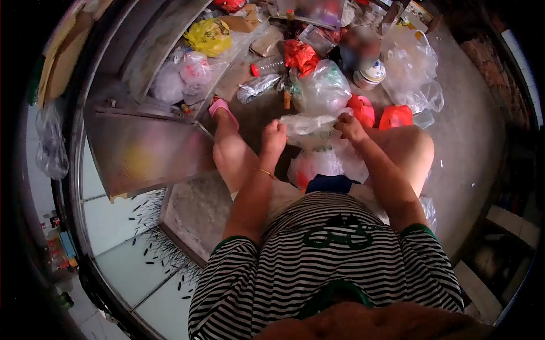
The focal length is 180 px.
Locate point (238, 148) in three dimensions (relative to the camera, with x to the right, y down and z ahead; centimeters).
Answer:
(-12.2, -5.9, 48.3)

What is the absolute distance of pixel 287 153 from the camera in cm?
77.3

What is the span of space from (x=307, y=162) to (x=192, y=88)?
2.231 ft

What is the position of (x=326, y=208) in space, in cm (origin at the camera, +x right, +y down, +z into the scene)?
(9.6, 8.5, 36.5)

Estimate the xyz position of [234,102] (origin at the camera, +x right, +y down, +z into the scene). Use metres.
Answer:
(-0.253, -0.355, 0.854)

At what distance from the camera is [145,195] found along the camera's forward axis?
69.1 centimetres

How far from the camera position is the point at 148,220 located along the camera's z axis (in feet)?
2.641

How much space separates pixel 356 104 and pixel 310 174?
380mm

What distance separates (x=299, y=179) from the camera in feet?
2.426

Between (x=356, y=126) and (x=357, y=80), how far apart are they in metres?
0.459

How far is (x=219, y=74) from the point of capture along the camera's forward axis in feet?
2.419

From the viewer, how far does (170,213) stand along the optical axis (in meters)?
1.007

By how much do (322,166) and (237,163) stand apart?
38.6cm

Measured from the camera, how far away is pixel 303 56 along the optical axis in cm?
67.2

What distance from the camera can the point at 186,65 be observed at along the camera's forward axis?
61.3cm

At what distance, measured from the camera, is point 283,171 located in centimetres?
80.7
